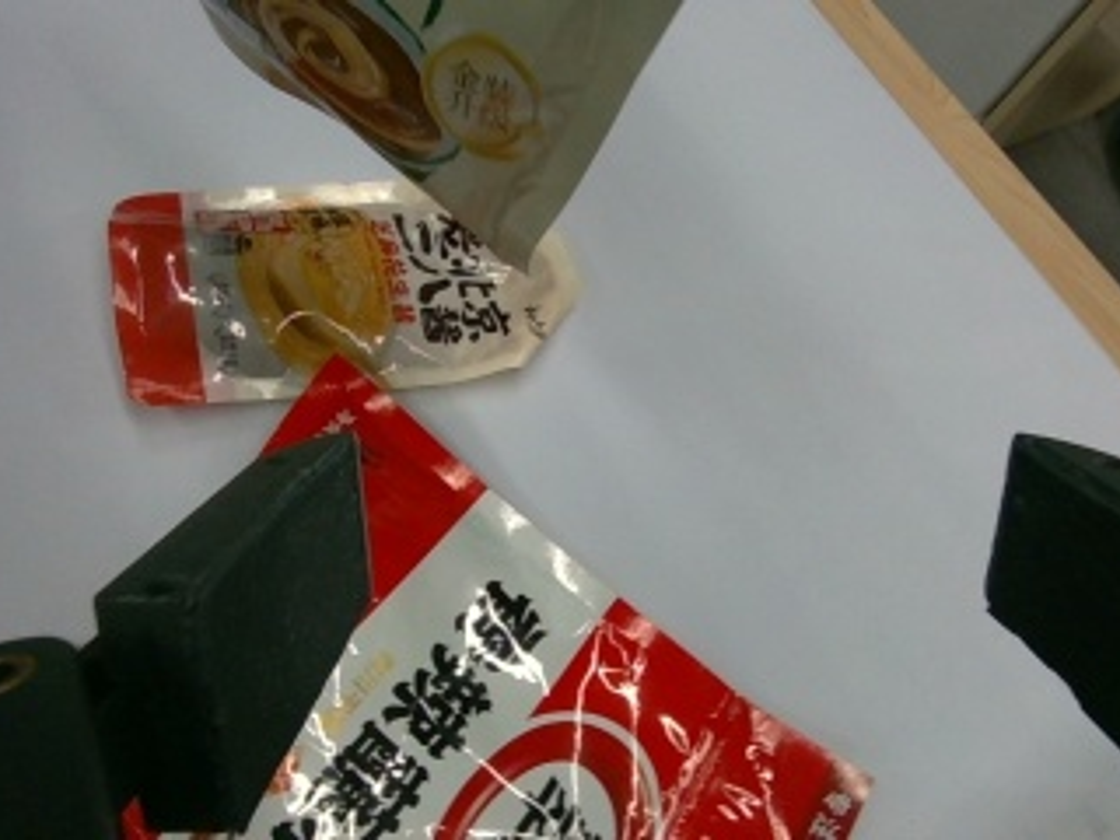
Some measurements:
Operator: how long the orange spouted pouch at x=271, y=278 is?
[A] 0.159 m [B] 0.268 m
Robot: A
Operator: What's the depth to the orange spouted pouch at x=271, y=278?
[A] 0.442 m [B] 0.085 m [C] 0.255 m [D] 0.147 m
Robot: C
